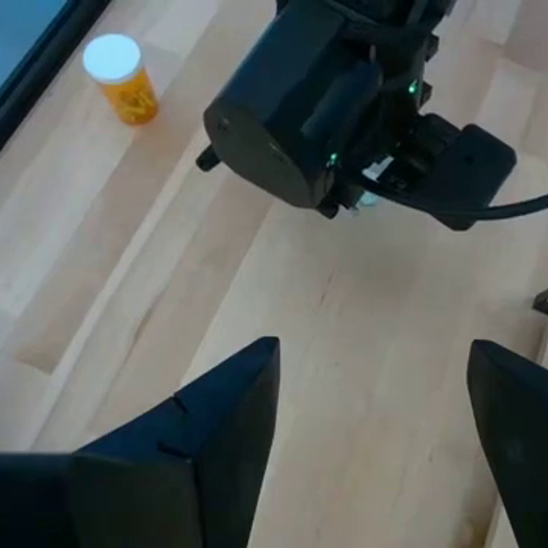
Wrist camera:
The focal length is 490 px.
**Compute the x-y correction (gripper frame, no approach) needed to point the gripper at the white cap located at [121, 75]. [centimetres] Just the number. Count right and up as positive.**
(-18.1, +7.5)

**How far must the jaws travel forward to reach the level of the white cap located at [121, 75] (centimetres)? Just the number.**
32.8

